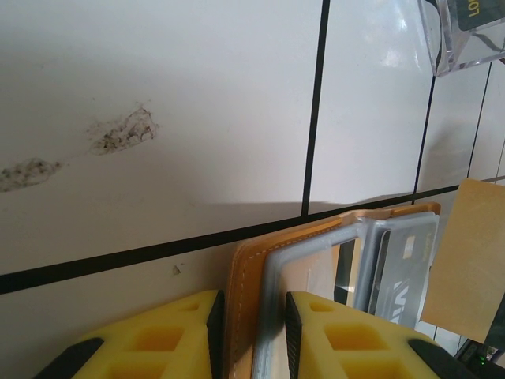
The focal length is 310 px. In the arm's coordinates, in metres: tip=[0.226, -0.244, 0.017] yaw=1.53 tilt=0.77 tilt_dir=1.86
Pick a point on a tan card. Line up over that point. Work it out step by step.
Tan card: at (472, 260)
Where the gripper would land: (255, 305)
Gap right in the picture ≈ 0.136 m
Gap up in the picture ≈ -0.020 m (measured parallel to the ground, though from here the point appears above the landing spot)
Picture right, in the arm's axes = (cos(yaw), sin(yaw)) = (cos(1.53), sin(1.53)) = (0.041, 0.999)
Picture up, in the arm's axes = (-sin(yaw), cos(yaw)) = (-0.999, 0.041)
Move = gap right · picture right + gap up · picture up = 0.136 · (0.041, 0.999) + (-0.020) · (-0.999, 0.041) = (0.026, 0.135) m
Goal = tip + move = (0.226, -0.244) + (0.026, 0.135) = (0.252, -0.109) m
Distance to move = √(0.026² + 0.135²) = 0.137 m
Lined up already (within 0.02 m)? 0.137 ≥ 0.02, so no
